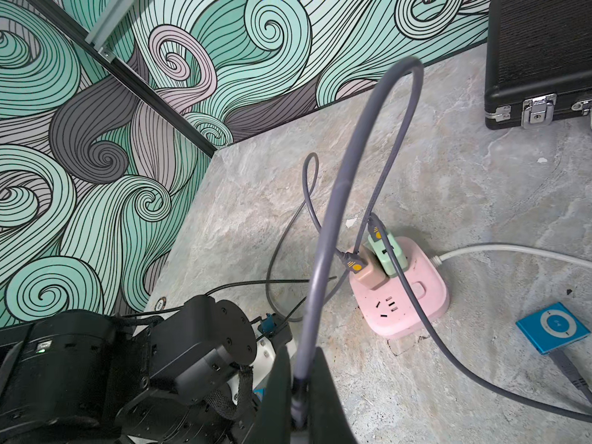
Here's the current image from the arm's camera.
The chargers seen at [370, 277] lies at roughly 28.1 centimetres from the camera.
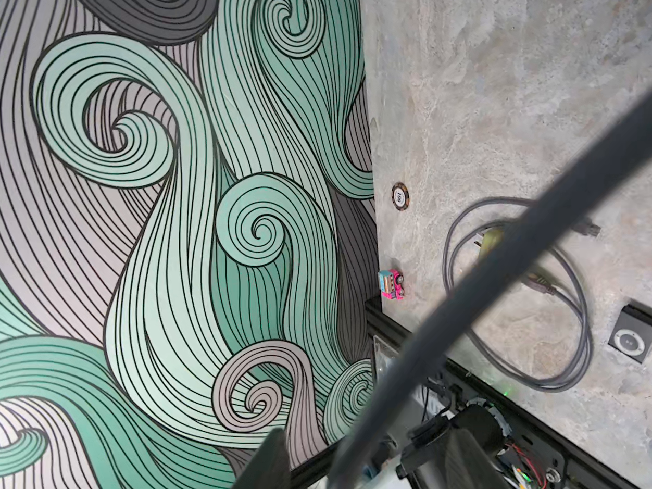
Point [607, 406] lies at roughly 31.0 centimetres from the camera.
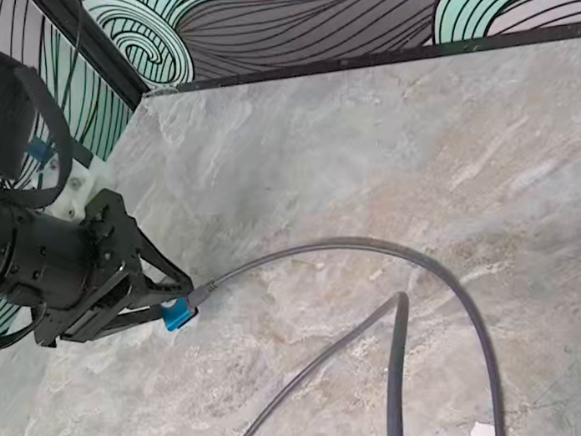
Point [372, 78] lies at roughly 57.6 centimetres from the camera.
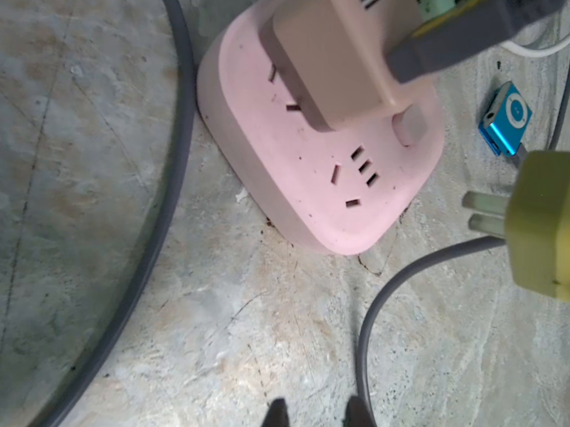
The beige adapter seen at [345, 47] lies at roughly 9.7 centimetres from the camera.
